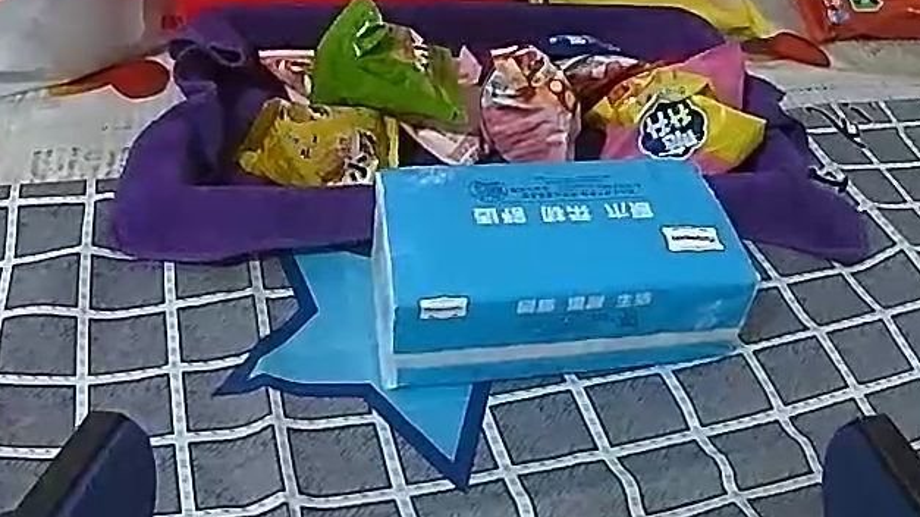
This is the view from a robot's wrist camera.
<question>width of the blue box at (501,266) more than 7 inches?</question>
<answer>no</answer>
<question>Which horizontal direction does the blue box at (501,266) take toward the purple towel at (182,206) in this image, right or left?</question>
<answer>left</answer>
